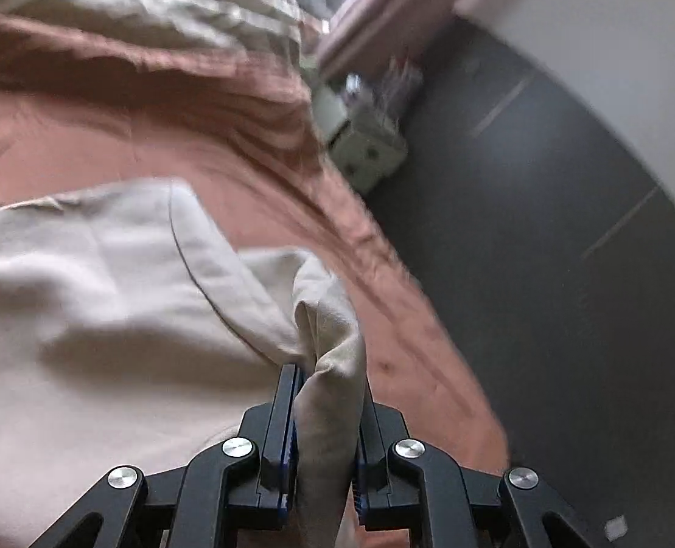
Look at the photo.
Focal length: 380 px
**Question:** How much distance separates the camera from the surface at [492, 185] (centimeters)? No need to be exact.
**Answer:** It's roughly 141 centimeters from the lens.

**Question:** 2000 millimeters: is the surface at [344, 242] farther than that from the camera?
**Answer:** No

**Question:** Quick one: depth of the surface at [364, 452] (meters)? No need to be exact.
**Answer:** Roughly 0.08 meters from the viewpoint.

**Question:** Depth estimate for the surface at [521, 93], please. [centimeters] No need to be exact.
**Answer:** Maybe 132 centimeters.

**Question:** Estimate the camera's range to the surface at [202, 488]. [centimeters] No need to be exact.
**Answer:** It's roughly 6 centimeters from the lens.

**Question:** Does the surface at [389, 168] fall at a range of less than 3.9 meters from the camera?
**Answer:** Yes

